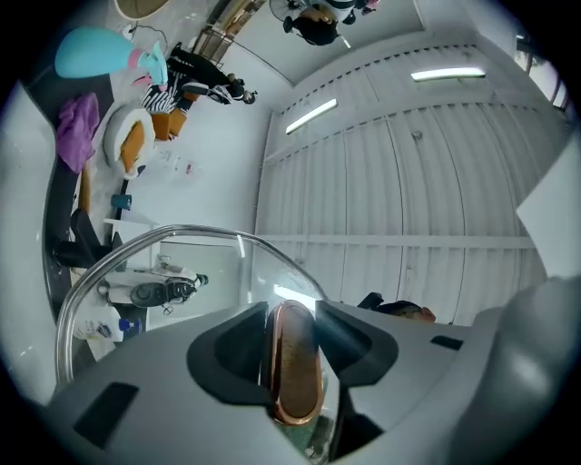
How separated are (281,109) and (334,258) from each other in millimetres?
4460

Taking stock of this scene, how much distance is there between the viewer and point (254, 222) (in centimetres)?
328.2

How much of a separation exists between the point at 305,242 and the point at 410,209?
162.2 centimetres

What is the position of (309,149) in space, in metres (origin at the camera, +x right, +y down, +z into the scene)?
(0.397, -1.729, 2.495)

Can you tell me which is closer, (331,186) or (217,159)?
(331,186)

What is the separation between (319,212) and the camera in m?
2.226

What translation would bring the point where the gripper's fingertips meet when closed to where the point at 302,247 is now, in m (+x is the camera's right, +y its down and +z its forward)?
(0.224, 0.172, 2.266)

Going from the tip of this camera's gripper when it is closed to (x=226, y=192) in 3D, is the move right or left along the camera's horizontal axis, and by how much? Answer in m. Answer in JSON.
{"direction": "left", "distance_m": 1.360}

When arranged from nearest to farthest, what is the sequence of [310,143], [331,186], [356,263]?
[356,263] → [331,186] → [310,143]

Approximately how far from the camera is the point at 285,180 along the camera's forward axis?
2905mm

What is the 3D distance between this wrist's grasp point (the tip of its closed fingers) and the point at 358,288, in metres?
1.912

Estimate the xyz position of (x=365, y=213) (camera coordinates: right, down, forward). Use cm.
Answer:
(102.0, -28.0, 169.3)

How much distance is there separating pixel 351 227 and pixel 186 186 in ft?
9.578

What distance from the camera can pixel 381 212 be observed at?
5.056ft

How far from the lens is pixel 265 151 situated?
3267 millimetres

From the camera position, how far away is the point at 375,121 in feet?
5.161

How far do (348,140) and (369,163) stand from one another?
0.626 metres

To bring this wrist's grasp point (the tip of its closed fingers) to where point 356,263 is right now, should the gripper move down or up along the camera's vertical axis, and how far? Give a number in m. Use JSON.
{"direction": "down", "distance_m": 0.340}

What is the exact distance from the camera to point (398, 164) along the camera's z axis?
139.1 cm

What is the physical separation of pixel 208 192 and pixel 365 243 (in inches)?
112.79

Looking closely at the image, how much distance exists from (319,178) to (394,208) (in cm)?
132.7

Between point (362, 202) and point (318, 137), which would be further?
point (318, 137)

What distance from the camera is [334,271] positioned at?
6.330 feet

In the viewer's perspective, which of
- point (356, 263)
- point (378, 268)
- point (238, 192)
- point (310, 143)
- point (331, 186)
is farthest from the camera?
point (238, 192)

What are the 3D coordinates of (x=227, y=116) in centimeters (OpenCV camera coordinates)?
(-146.8, -280.0, 248.1)

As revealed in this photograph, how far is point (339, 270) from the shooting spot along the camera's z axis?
1.879 metres

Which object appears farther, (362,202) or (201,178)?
(201,178)
